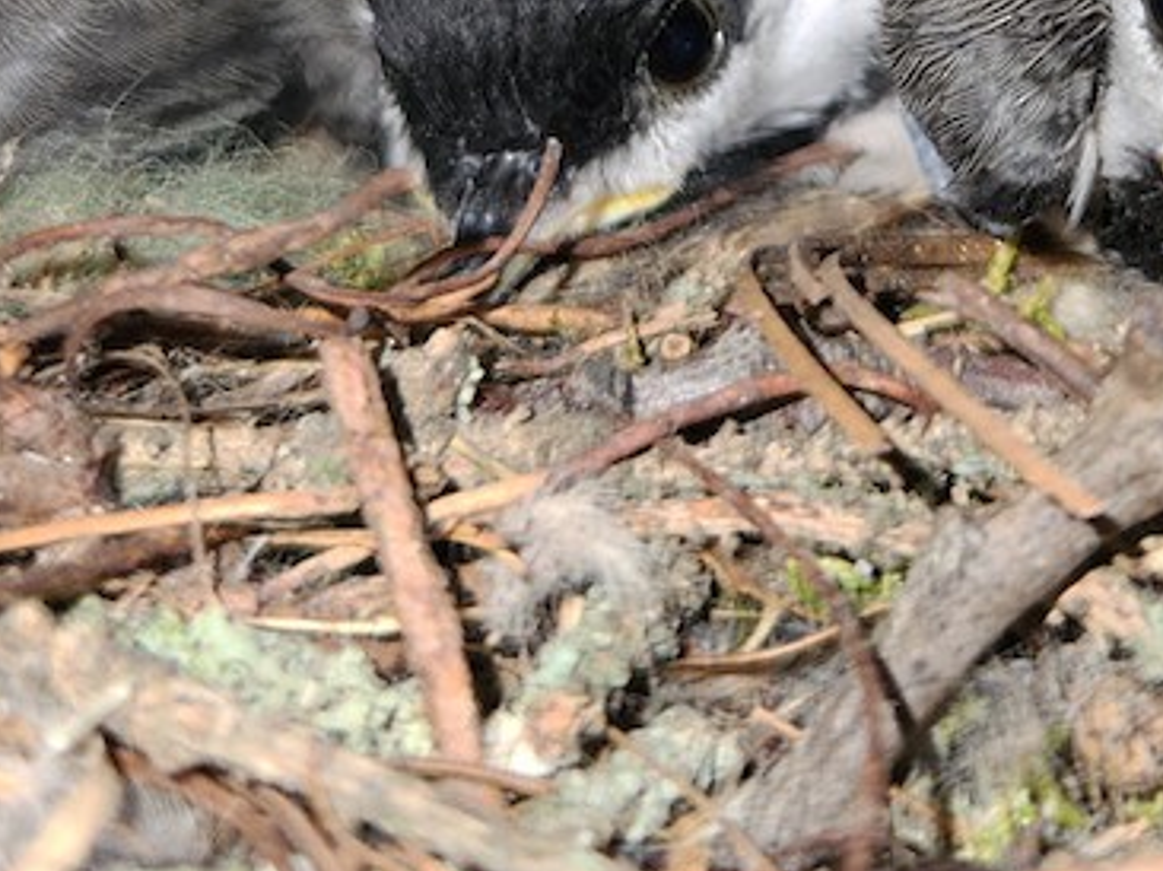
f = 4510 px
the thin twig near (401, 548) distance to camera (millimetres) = 140
